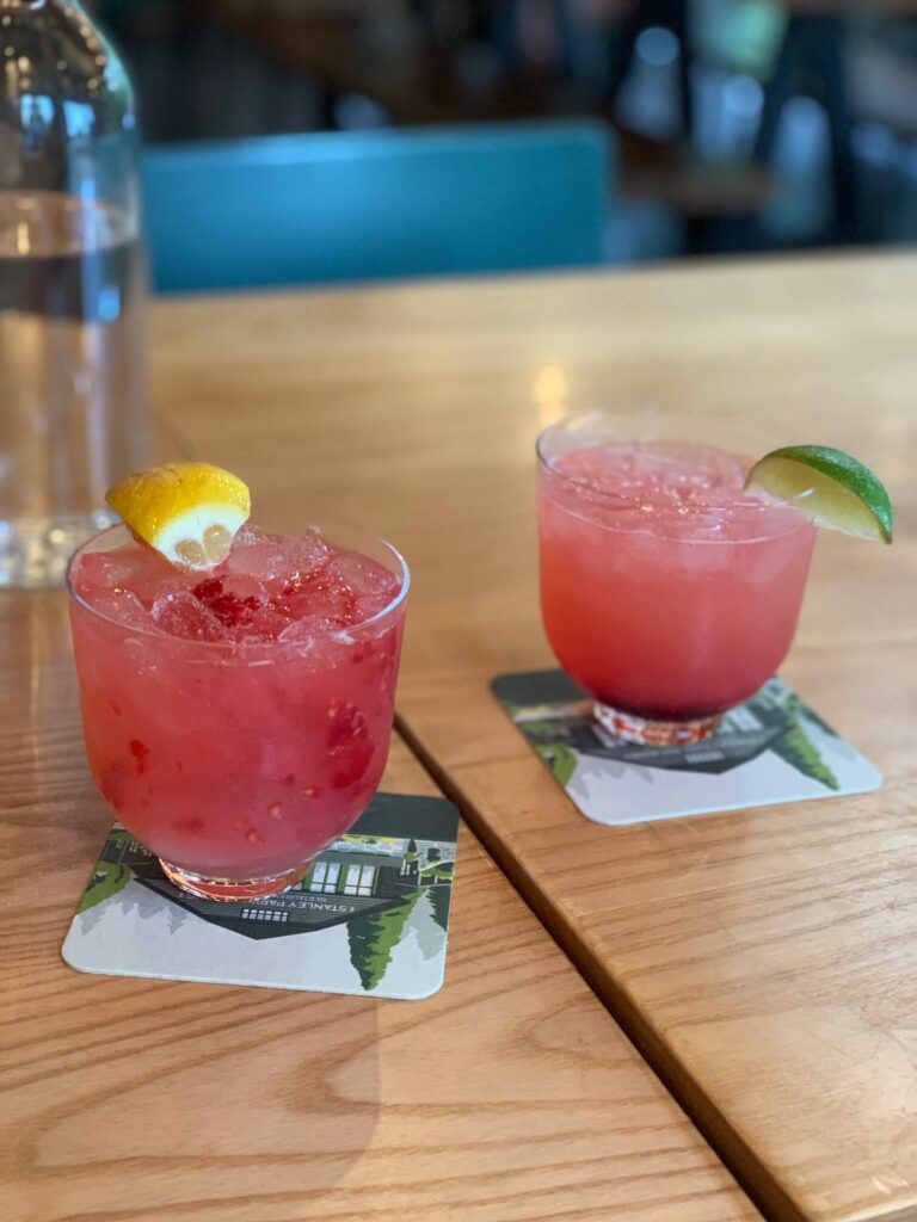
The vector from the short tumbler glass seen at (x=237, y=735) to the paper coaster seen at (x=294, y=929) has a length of 0.06 meters.
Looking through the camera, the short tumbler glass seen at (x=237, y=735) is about 0.58 meters away.
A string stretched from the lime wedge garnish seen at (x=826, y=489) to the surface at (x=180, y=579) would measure 0.19 meters.
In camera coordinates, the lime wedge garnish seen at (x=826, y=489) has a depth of 0.65 meters.
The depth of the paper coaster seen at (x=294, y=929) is 0.60 meters.
